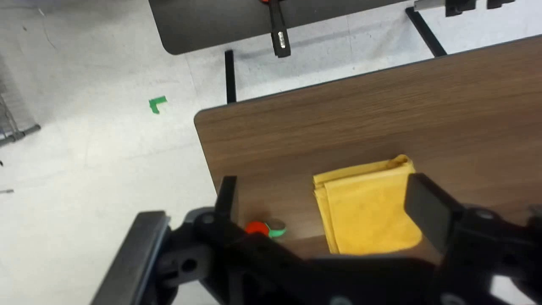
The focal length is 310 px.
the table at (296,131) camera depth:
53.9 cm
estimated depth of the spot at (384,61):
115.1 cm
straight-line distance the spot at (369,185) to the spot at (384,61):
75.3 cm
